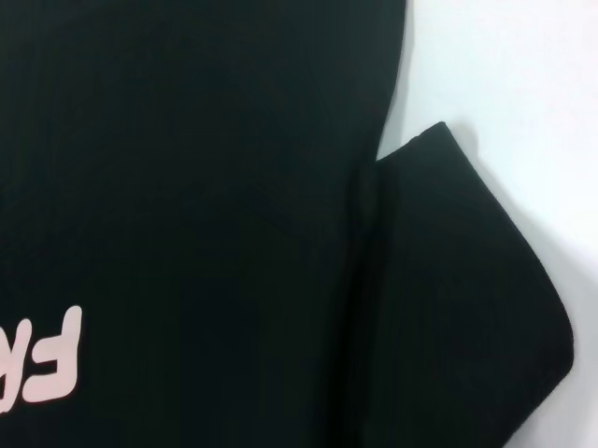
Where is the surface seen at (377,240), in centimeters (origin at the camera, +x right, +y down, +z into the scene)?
(3.1, 0.6, 24.0)

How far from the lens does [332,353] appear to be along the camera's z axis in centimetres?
22.9

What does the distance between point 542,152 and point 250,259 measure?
0.133m

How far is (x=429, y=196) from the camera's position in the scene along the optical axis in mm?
236

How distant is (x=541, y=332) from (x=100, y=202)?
244 mm

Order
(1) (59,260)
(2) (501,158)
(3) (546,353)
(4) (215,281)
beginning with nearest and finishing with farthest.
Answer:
(3) (546,353) → (2) (501,158) → (4) (215,281) → (1) (59,260)

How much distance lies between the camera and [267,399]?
0.233m

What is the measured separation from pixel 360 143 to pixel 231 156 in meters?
0.072

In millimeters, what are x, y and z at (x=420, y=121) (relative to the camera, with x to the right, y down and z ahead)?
(53, -47, 258)

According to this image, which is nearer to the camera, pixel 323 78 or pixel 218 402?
pixel 218 402

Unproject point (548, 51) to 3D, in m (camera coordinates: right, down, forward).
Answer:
(0.104, -0.074, 0.243)

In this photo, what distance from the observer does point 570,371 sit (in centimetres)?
19.2

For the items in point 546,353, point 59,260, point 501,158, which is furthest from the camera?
point 59,260

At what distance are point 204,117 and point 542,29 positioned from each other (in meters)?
0.177

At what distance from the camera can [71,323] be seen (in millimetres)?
299

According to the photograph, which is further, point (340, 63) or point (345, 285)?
point (340, 63)

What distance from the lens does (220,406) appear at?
0.794 feet

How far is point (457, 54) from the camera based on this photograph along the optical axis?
263 millimetres

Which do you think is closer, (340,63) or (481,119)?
(481,119)

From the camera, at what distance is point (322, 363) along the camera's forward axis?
0.229 metres

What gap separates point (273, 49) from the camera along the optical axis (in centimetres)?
31.6

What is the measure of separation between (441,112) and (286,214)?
0.084 meters

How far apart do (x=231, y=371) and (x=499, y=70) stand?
0.176 metres
